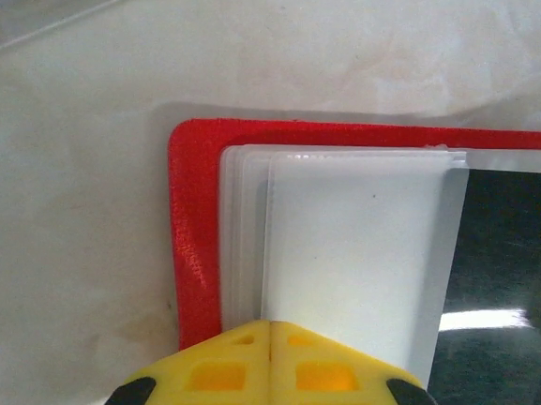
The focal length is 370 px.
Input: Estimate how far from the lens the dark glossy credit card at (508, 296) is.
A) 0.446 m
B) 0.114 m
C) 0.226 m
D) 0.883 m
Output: B
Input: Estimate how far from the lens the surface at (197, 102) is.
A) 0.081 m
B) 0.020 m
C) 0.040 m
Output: A
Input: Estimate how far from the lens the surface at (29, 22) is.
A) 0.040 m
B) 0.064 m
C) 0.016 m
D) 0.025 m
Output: B
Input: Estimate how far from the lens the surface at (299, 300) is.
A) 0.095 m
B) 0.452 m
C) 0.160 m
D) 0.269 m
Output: A
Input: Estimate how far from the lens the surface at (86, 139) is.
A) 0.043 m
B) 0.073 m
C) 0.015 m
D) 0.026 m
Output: B
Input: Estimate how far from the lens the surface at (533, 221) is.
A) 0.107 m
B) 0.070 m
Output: A
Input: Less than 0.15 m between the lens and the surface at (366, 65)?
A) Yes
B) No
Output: A
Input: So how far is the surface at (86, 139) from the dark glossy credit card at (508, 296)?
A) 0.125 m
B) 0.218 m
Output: A
